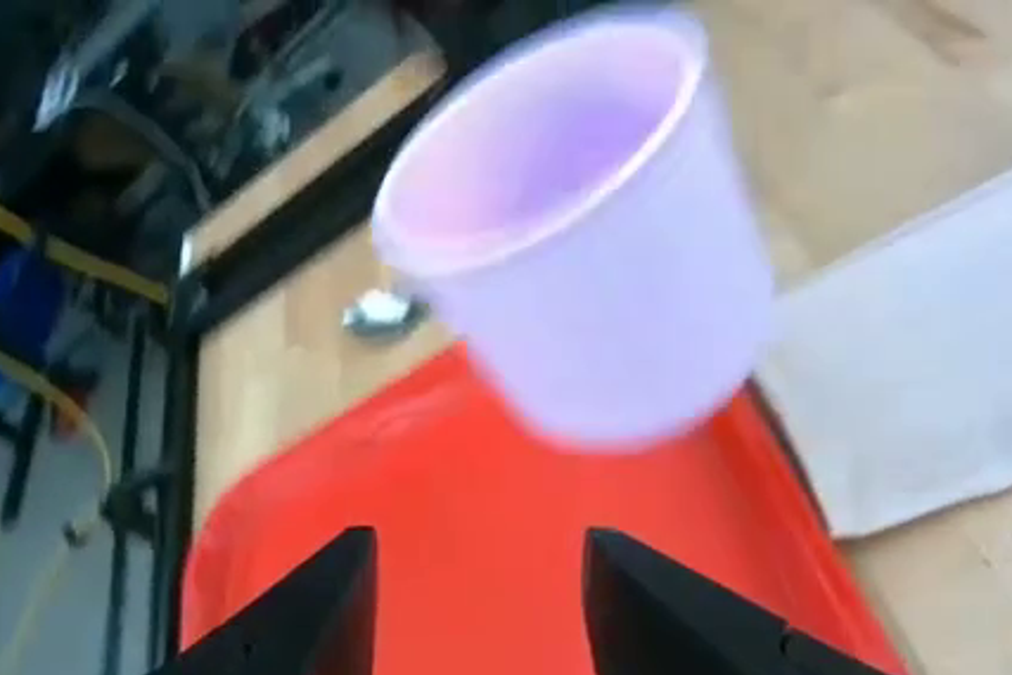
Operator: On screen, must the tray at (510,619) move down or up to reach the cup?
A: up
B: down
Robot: A
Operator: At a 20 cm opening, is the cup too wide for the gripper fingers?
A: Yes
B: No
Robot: B
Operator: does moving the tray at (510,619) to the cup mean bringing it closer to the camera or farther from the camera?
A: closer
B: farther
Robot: A
